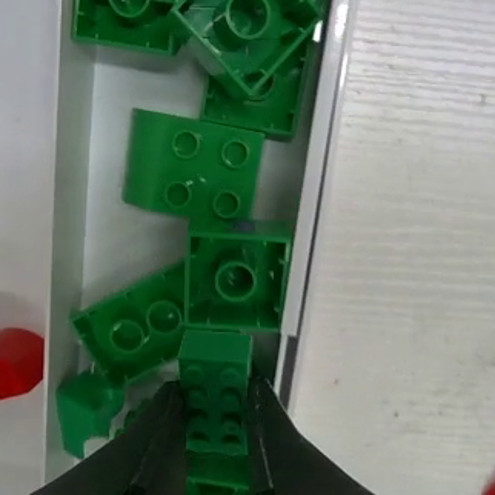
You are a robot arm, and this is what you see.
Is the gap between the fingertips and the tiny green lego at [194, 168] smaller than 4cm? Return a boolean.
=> False
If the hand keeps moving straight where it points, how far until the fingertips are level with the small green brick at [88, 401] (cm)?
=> 3.4cm
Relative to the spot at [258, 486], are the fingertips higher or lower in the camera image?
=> Higher
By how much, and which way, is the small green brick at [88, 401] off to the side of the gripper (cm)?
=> Left 4.8cm
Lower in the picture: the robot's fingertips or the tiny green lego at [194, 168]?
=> The robot's fingertips
